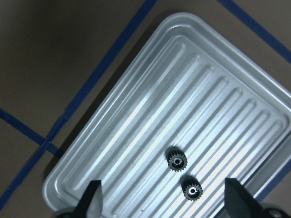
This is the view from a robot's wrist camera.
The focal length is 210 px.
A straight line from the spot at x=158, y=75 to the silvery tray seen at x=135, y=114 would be 4.8 cm long.
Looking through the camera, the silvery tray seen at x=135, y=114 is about 23.2 cm away.
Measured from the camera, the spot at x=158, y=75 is 22.5 cm away.
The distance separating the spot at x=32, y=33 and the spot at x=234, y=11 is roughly 20.9 cm.
